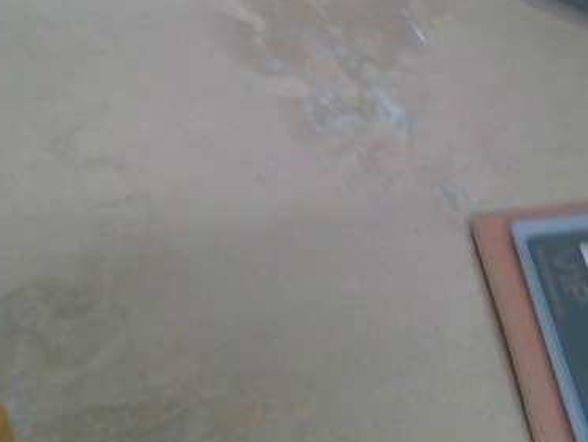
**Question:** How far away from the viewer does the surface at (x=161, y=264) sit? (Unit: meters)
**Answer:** ~0.207 m

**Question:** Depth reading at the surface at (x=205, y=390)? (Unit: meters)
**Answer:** ~0.195 m

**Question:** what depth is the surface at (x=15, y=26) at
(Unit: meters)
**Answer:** ~0.231 m

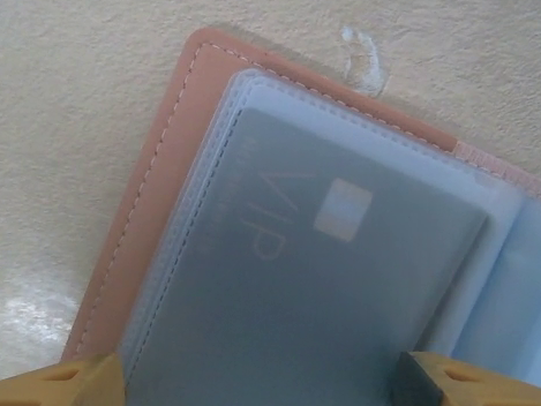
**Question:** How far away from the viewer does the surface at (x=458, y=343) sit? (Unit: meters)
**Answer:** ~0.096 m

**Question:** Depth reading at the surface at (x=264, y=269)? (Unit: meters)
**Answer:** ~0.092 m

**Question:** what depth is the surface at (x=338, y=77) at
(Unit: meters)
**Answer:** ~0.097 m

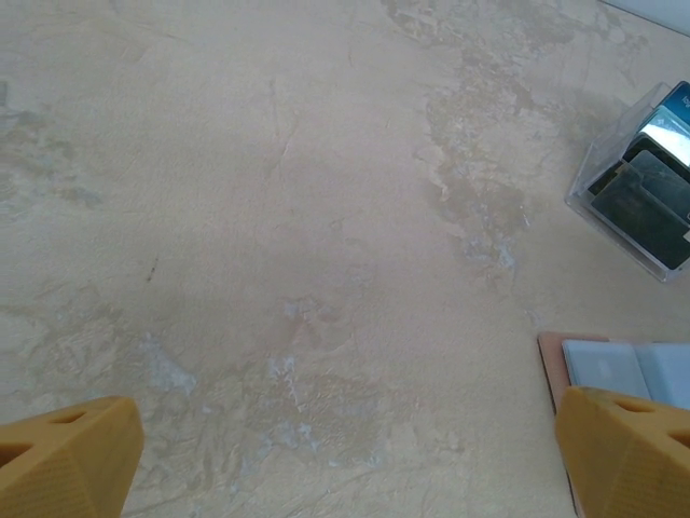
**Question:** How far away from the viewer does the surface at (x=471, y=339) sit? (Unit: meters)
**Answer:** ~0.255 m

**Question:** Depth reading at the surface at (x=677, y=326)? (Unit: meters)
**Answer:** ~0.321 m

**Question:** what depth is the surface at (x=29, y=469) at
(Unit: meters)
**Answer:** ~0.063 m

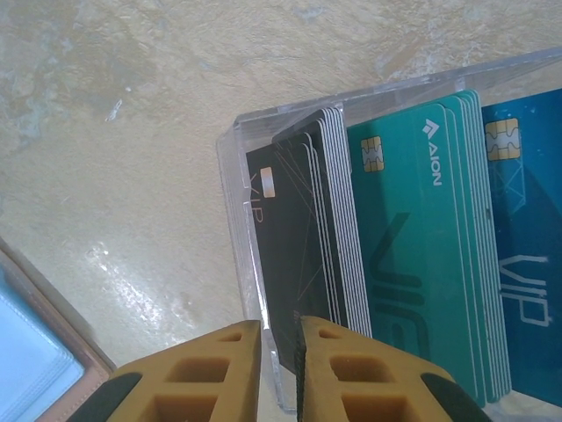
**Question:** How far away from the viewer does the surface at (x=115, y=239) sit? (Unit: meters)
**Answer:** ~0.167 m

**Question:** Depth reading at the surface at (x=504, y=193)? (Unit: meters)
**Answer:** ~0.098 m

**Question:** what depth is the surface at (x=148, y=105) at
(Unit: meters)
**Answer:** ~0.160 m

